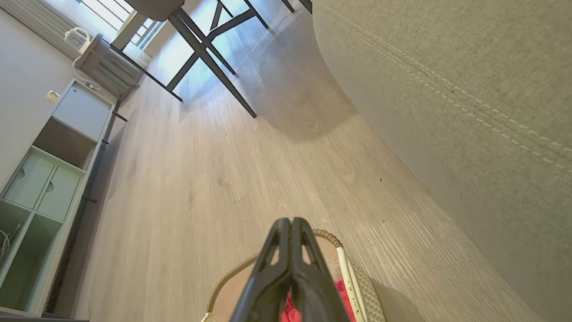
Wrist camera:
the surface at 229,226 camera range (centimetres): 85.0
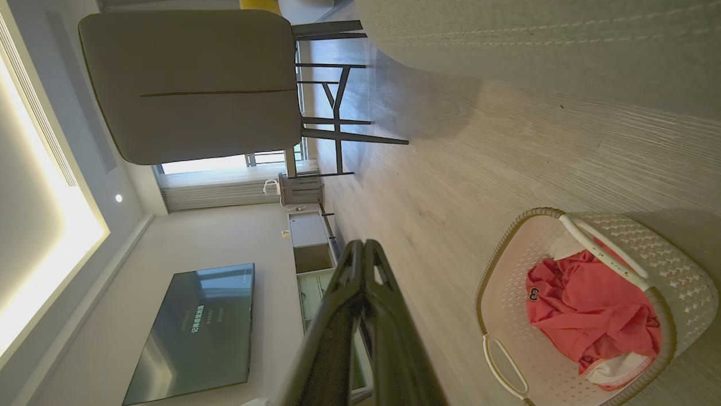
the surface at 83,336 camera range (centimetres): 199.0
